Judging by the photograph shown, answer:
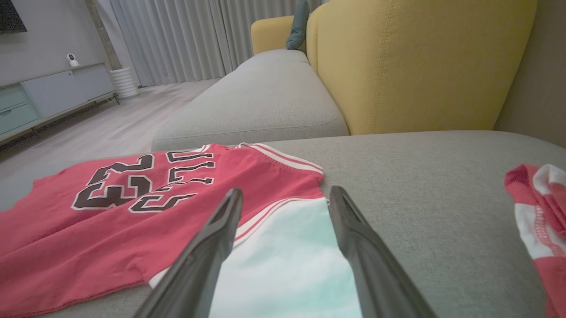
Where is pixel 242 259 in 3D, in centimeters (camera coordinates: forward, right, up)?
(17.1, -3.2, -6.6)

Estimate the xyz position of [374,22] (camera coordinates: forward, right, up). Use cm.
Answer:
(41.2, 17.7, 29.9)

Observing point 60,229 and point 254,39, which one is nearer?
point 60,229

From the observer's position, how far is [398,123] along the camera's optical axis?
47.4 centimetres

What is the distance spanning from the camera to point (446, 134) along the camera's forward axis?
360 mm

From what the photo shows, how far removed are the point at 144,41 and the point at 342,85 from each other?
154.07 inches

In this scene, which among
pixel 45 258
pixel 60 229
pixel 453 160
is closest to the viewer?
pixel 45 258

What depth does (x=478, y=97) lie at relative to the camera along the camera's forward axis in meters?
0.436

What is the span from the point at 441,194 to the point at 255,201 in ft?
0.628

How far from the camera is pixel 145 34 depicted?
3207mm

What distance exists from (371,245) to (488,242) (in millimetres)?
173

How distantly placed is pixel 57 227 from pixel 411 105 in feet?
1.907

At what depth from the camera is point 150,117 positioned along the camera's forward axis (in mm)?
1991

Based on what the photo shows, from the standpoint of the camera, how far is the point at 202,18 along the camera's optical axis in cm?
307.9

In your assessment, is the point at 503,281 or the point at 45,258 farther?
the point at 45,258

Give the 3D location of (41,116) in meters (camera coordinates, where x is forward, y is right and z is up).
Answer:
(1.779, -2.087, 0.521)

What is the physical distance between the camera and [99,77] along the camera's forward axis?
239.3 centimetres

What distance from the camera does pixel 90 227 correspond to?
0.196 metres

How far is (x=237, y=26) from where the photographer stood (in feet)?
10.279

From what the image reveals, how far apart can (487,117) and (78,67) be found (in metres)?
3.197

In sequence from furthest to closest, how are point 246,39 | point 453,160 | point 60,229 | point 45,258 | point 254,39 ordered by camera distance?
point 246,39
point 254,39
point 453,160
point 60,229
point 45,258

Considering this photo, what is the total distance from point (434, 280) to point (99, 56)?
3.996 metres
